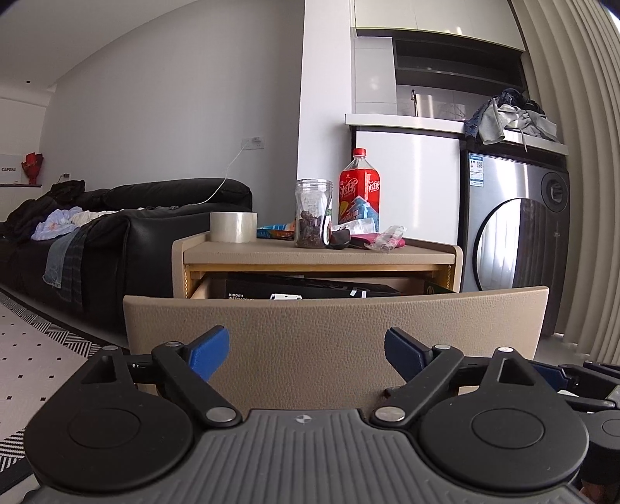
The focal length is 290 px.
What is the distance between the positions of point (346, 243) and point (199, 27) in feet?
8.722

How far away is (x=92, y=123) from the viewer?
87.93 inches

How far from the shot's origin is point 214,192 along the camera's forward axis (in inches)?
63.38

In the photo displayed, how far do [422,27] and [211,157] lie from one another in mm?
1709

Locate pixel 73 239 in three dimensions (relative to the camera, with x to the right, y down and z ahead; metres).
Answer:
(-1.046, -0.093, 0.989)

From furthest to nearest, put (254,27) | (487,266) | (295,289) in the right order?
(254,27) → (487,266) → (295,289)

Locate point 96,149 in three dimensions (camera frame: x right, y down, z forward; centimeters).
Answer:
(-217.4, -113.6, 225.0)

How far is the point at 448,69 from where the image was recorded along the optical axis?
4.889 feet

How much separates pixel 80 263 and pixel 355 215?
1.082 m

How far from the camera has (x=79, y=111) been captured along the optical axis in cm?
228.3

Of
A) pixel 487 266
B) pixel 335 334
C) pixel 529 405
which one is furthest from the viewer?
pixel 487 266

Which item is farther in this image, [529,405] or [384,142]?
[384,142]

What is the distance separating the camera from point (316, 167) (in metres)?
1.343

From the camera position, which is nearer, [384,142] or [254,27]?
[384,142]

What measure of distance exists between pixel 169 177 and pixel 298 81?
1230 mm

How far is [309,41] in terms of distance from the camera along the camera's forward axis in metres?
1.250

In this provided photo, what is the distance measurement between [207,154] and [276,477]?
2.214m

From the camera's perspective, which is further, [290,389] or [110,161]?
[110,161]

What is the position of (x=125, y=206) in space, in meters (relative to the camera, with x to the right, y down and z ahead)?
(-1.336, -0.394, 1.816)

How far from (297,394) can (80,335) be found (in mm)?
1238

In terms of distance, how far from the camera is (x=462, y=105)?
155.2cm

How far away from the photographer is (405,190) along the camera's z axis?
45.48 inches

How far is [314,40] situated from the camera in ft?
4.078
